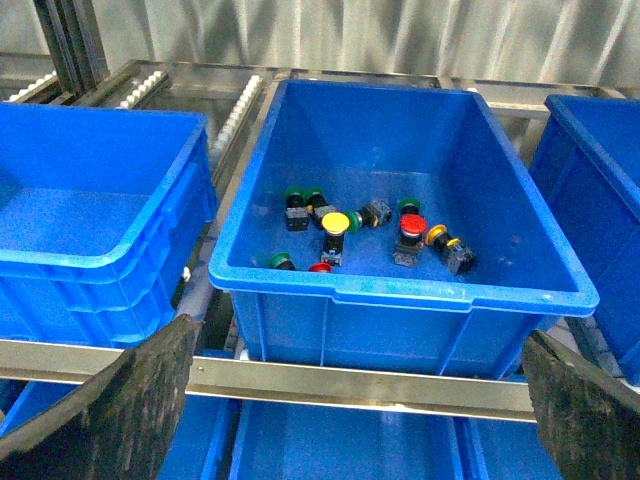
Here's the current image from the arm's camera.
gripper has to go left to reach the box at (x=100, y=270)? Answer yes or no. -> yes
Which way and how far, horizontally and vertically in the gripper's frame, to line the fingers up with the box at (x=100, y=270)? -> 212 mm to the left, 136 mm down
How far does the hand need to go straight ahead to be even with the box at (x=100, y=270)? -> roughly 229 mm
